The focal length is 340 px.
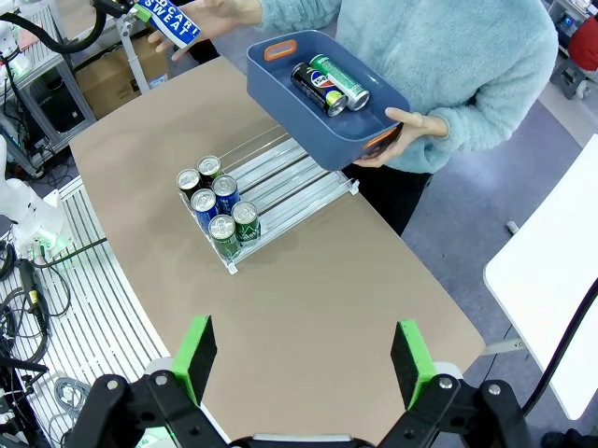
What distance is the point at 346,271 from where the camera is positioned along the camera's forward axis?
76.1 cm

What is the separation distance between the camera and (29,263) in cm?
79.0

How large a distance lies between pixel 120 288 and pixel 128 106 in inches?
22.29

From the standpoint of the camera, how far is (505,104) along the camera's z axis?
551 mm

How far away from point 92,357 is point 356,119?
892 millimetres

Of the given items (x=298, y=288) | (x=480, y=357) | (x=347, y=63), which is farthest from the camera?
(x=480, y=357)

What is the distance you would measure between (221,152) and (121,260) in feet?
1.263

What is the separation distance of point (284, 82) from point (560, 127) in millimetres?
3121

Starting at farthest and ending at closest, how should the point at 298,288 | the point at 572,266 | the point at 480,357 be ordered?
the point at 480,357
the point at 572,266
the point at 298,288

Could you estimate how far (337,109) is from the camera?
1.926 feet

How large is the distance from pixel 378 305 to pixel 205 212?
43.1 centimetres

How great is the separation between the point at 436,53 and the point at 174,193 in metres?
0.689

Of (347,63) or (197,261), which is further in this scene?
(197,261)

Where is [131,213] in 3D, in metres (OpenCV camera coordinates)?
(-0.426, -0.047, 0.788)

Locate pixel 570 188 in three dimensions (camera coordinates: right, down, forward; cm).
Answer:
(100.0, -15.9, 93.2)

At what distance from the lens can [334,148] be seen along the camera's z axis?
0.512m

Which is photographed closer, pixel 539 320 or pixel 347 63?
pixel 347 63

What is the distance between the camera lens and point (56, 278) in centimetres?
83.2

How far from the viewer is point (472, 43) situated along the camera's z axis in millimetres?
488

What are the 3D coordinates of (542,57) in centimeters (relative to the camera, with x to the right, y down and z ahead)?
(45.2, -32.2, 43.9)

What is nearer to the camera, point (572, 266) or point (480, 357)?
point (572, 266)

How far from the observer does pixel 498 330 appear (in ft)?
5.318

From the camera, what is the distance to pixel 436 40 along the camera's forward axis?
52.8 cm
